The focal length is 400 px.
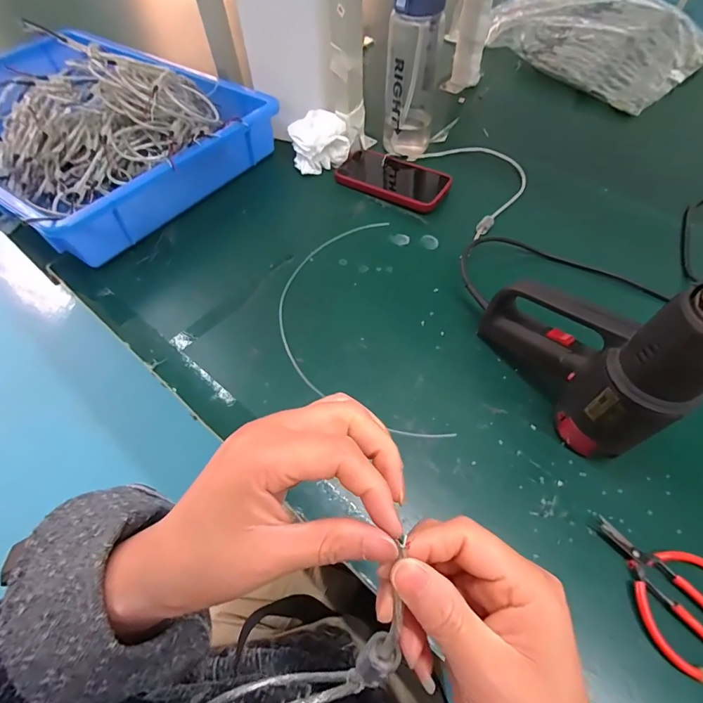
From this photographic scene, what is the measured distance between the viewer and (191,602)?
0.536 ft

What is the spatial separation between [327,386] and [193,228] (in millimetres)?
312

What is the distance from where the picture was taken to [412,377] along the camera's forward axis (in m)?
0.428

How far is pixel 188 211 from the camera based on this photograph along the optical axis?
0.562 m

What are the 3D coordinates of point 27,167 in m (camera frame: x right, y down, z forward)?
(-0.444, -0.252, 0.548)

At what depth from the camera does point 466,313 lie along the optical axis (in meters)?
0.476

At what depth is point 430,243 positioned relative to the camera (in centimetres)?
53.7

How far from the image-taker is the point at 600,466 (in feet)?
1.237

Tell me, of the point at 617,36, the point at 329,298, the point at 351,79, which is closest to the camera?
the point at 329,298

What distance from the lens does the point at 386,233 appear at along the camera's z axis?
554 millimetres

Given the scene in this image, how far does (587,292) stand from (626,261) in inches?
4.41

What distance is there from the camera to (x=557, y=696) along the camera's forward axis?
146mm

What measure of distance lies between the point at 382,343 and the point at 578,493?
237 millimetres

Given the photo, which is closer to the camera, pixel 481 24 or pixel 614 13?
pixel 481 24

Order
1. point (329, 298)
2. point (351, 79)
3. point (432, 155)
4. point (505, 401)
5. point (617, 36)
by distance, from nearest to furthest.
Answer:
1. point (505, 401)
2. point (329, 298)
3. point (351, 79)
4. point (432, 155)
5. point (617, 36)

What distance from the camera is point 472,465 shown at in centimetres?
37.7

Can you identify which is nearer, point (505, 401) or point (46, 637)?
point (46, 637)

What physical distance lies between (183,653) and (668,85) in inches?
40.43

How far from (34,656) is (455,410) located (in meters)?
0.346

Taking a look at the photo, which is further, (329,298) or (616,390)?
(329,298)

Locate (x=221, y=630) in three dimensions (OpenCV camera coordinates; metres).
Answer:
(-0.134, 0.286, 0.410)

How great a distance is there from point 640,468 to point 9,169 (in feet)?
2.778

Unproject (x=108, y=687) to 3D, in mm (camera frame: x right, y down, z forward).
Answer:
(-110, 152, 181)
